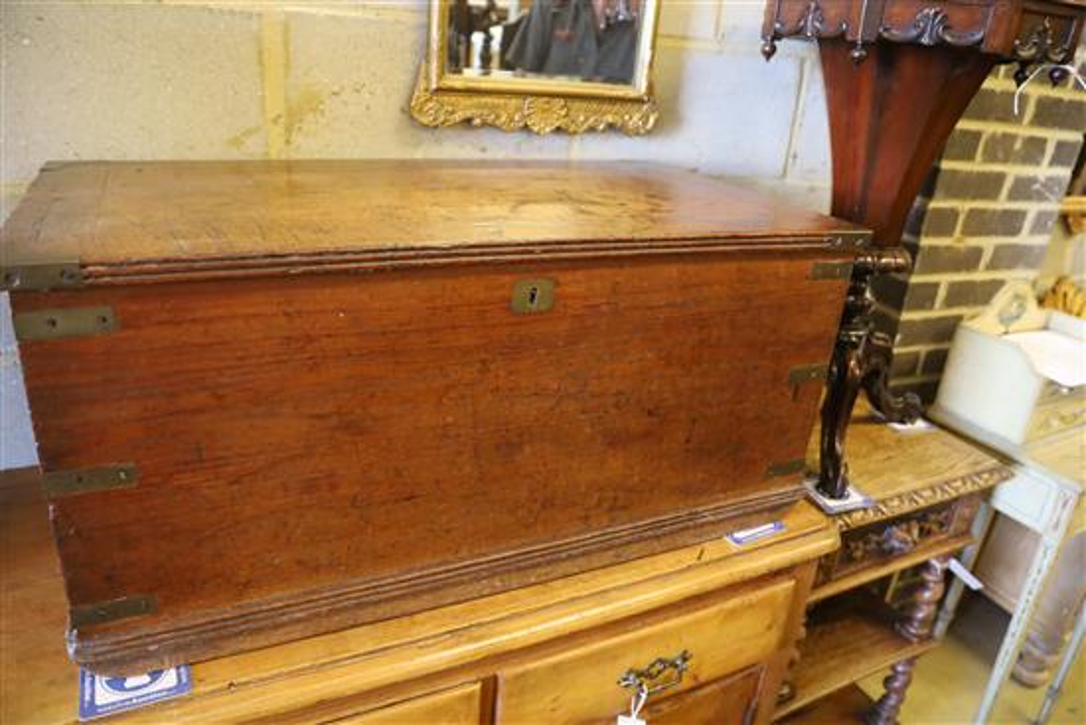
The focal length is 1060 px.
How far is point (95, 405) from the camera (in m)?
1.013
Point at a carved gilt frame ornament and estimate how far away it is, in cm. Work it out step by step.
Pixel: (530, 111)
Edges: (411, 105), (656, 117)
Apparent span = √((656 − 411)² + (117 − 105)²) = 245 px
True span ≈ 35.3 cm
Depth = focal length × true span / apparent span = 1060 × 35.3 / 245 = 152.7 cm
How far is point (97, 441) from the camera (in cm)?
102.3
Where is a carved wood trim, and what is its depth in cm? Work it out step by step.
Pixel: (925, 496)
Edges: (838, 524), (1011, 471)
Apparent span = √((1011 − 838)² + (524 − 471)²) = 181 px
True span ≈ 27.8 cm
Depth = focal length × true span / apparent span = 1060 × 27.8 / 181 = 162.8 cm
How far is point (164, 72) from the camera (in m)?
1.336
